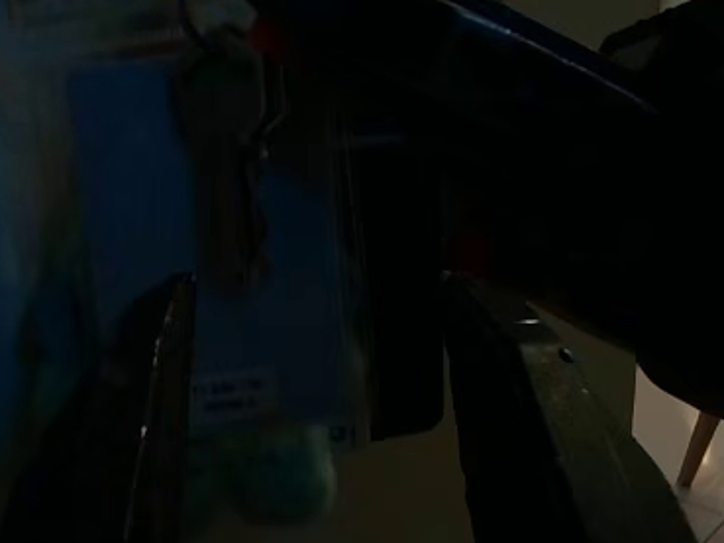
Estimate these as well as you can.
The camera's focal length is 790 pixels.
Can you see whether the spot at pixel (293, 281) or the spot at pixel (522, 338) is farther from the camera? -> the spot at pixel (293, 281)
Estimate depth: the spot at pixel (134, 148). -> approx. 6.1 inches
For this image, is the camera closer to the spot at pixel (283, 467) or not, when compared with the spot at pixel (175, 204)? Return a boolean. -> false
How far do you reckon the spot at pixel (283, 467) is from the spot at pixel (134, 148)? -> approx. 3.2 inches
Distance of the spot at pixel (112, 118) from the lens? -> approx. 6.1 inches
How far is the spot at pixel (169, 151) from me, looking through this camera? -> approx. 6.1 inches
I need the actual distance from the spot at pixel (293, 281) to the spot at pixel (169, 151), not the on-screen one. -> approx. 1.4 inches
